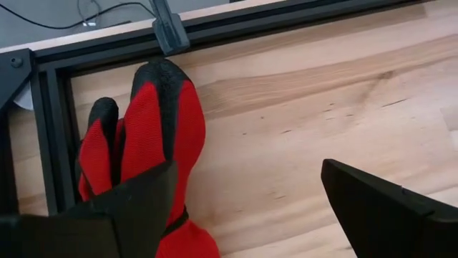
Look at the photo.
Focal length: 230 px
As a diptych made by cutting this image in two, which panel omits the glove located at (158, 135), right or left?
Right

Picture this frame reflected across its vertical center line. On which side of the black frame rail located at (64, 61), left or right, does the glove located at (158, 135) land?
Left

